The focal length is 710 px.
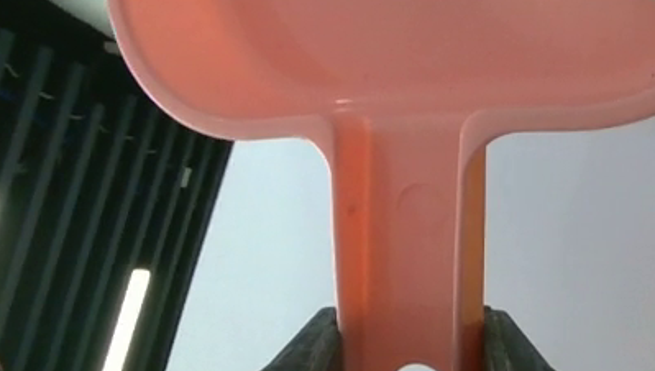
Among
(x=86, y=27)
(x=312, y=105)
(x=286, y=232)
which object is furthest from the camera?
(x=86, y=27)

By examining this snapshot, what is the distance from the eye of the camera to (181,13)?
15.4cm

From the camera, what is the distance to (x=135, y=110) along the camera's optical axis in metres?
2.995

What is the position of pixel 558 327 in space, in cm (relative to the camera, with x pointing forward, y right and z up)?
(94.6, 32.5, -19.9)

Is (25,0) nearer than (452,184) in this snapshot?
No

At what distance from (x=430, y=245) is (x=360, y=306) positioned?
16 mm

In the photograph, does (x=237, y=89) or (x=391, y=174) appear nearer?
(x=391, y=174)

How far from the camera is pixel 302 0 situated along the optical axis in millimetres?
148

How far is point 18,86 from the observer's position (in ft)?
8.548

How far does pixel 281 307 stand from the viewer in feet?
3.453

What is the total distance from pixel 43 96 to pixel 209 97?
8.962 feet

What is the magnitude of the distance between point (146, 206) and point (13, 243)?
1.879ft

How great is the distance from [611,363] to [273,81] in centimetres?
90.4

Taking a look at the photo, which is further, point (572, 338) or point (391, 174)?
point (572, 338)

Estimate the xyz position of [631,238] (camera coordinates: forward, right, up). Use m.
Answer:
(0.934, 0.423, -0.073)

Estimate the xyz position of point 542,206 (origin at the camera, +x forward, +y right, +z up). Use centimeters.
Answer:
(98.4, 31.0, -2.9)

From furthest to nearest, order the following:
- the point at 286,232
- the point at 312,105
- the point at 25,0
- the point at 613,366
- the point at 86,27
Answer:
1. the point at 86,27
2. the point at 25,0
3. the point at 286,232
4. the point at 613,366
5. the point at 312,105

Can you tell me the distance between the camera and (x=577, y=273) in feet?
3.119

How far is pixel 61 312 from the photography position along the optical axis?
9.625 feet

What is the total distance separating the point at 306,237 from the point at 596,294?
16.87 inches

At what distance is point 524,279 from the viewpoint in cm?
97.4

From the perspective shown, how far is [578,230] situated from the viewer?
96.1cm
